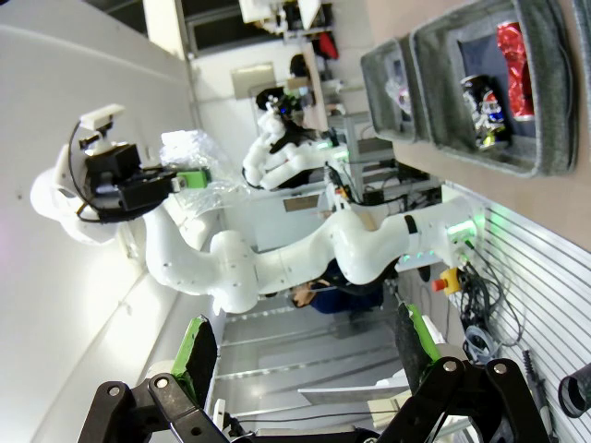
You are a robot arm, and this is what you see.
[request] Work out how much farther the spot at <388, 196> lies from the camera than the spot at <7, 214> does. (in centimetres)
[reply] 105cm
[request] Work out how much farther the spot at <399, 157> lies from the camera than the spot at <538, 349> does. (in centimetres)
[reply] 37cm
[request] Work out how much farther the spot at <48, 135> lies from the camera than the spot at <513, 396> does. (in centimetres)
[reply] 170cm
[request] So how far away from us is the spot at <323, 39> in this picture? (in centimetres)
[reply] 416cm
